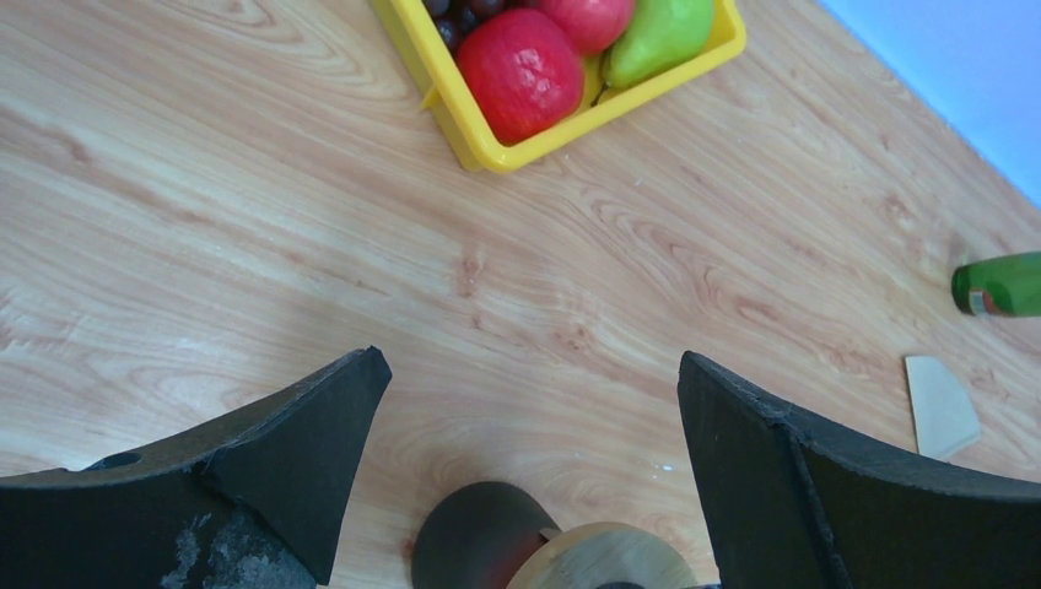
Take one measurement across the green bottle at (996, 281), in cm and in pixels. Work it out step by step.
True span ≈ 6.2 cm
Edges: (996, 258), (996, 314)
Span in the image = 314 − 258 = 56 px
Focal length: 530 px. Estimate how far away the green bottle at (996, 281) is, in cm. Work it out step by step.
Distance from the camera = focal length × true span ÷ span in the image = 530 × 6.2 ÷ 56 = 58.7 cm
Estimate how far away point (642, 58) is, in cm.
36.9
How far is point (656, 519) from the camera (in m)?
0.389
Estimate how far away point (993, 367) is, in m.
0.623
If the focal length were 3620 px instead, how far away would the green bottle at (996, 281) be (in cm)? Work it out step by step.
Distance from the camera = focal length × true span ÷ span in the image = 3620 × 6.2 ÷ 56 = 400.8 cm
